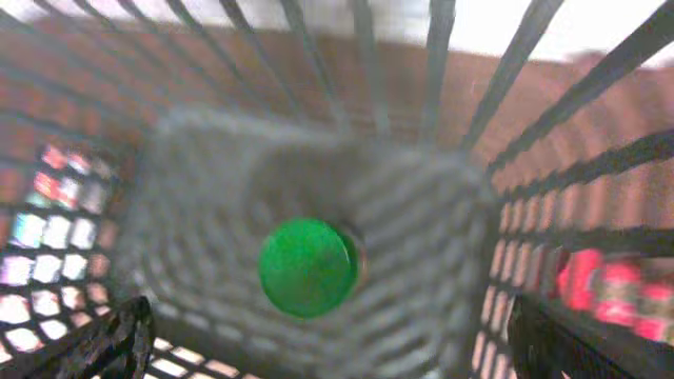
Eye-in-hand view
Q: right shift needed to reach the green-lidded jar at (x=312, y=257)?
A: nope
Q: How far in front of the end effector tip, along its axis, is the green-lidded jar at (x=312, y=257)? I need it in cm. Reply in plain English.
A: The remaining forward travel before the fingers are even with the green-lidded jar at (x=312, y=257) is 11.5 cm.
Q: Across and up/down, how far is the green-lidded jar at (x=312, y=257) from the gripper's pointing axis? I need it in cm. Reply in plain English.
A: In the gripper frame, pointing the fingers straight at the green-lidded jar at (x=312, y=257) calls for a shift of 1.5 cm left and 6.4 cm down.
